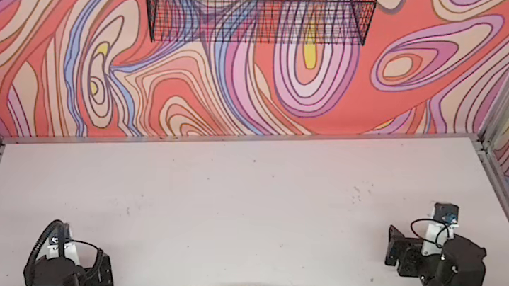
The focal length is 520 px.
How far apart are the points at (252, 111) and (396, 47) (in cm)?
34.2
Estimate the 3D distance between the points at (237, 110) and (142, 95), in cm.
22.2
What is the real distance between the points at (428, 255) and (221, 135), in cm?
58.2
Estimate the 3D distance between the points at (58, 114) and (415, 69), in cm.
81.5
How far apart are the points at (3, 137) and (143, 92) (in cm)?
37.6
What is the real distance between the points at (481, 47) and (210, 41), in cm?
56.9
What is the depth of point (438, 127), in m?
1.27
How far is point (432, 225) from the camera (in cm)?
85.3
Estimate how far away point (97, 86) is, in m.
1.16
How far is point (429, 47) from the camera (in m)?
1.09
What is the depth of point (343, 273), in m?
1.01
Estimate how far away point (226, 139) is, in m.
1.26
